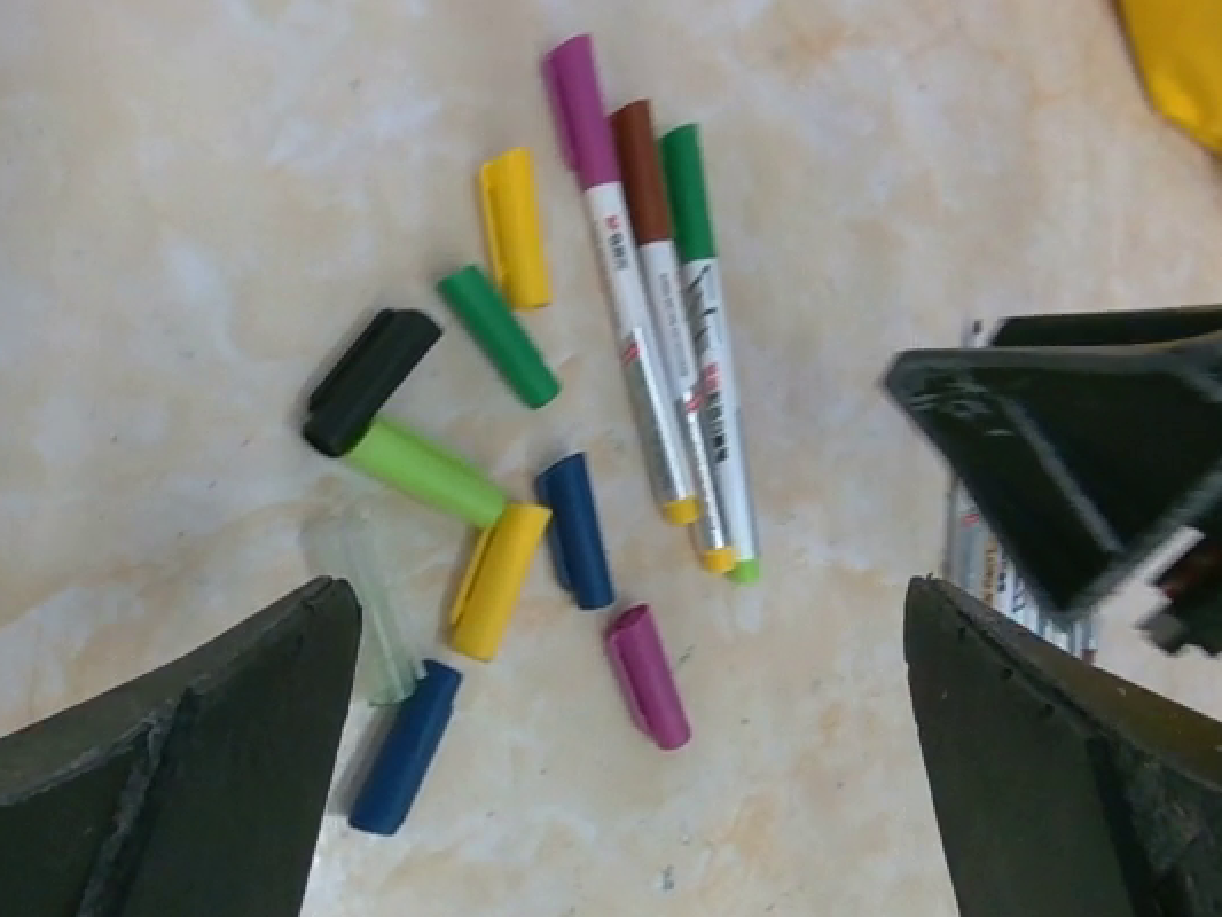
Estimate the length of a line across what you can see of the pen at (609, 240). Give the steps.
Real span: about 13.8 cm
Edge pixels: (564, 44), (675, 521)
Span in the image = sqrt((675 - 564)^2 + (521 - 44)^2) = 490 px
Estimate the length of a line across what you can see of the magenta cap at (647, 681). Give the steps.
Real span: about 4.2 cm
Edge pixels: (622, 613), (673, 748)
Span in the image = sqrt((673 - 622)^2 + (748 - 613)^2) = 144 px
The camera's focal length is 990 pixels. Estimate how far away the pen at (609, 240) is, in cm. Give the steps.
Depth = focal length * real span / span in the image = 990 * 13.8 / 490 = 27.9 cm
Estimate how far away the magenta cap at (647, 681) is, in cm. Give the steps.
Depth = focal length * real span / span in the image = 990 * 4.2 / 144 = 28.9 cm
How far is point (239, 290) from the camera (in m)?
0.22
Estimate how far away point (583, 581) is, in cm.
26.7
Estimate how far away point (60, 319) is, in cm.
19.9
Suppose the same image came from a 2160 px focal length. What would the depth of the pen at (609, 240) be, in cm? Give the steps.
Depth = focal length * real span / span in the image = 2160 * 13.8 / 490 = 60.8 cm
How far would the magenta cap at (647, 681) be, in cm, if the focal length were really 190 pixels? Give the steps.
Depth = focal length * real span / span in the image = 190 * 4.2 / 144 = 5.5 cm
